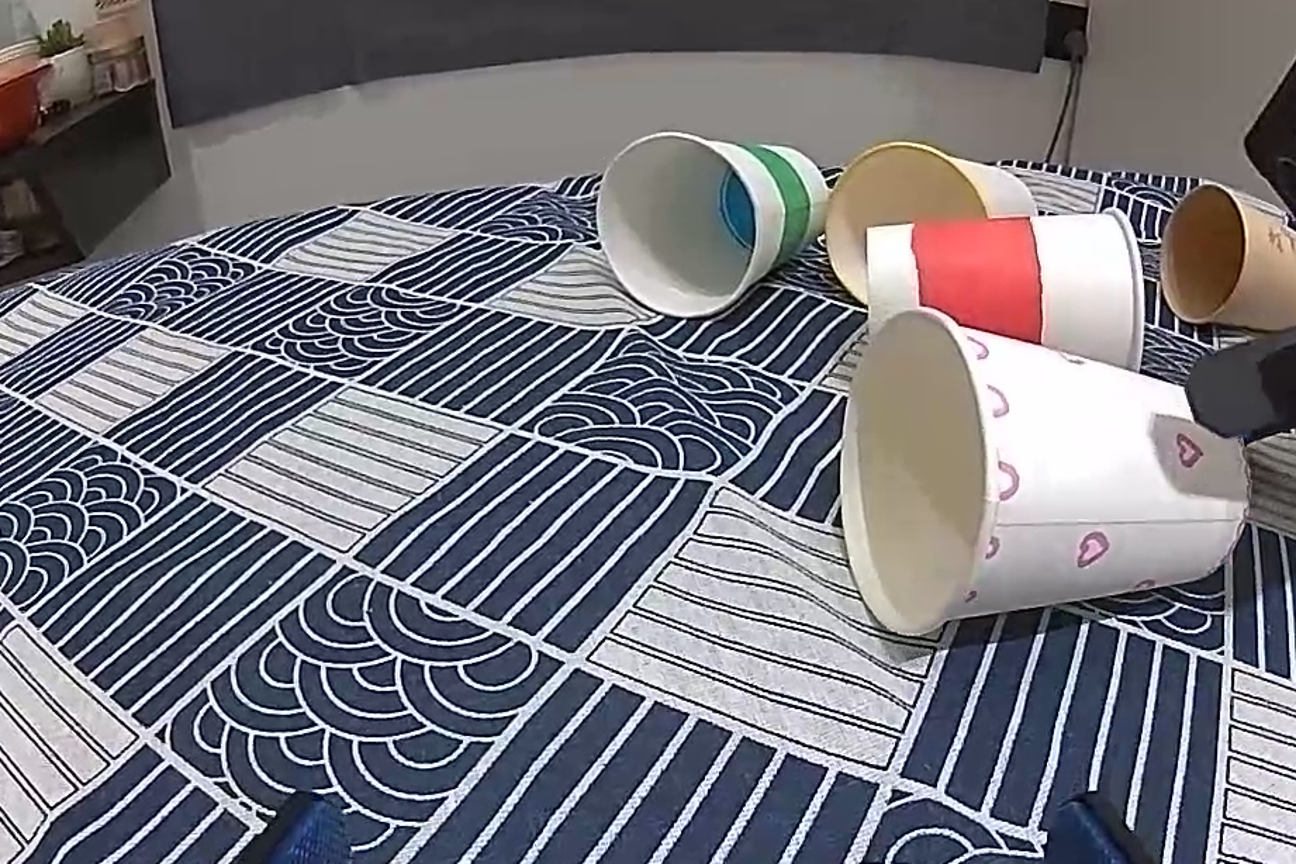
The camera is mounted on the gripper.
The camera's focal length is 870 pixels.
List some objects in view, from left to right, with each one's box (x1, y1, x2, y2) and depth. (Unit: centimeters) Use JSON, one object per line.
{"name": "green potted plant", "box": [39, 18, 93, 108], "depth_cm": 69.9}
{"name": "white paper cup", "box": [597, 132, 827, 317], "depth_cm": 33.5}
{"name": "white paper cup", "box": [826, 142, 1037, 301], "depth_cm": 31.7}
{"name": "white paper cup", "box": [841, 310, 1248, 636], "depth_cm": 16.3}
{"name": "white paper cup", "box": [865, 211, 1145, 370], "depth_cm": 24.0}

